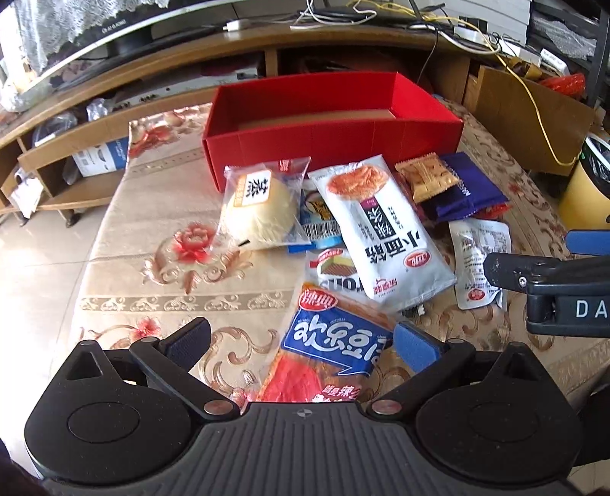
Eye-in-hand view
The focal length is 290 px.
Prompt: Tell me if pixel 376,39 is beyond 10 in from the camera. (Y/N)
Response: Y.

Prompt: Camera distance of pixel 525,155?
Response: Depth: 19.7 in.

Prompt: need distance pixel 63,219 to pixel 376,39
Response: Roughly 40.1 in in a straight line.

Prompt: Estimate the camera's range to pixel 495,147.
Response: Roughly 13.5 in from the viewpoint.

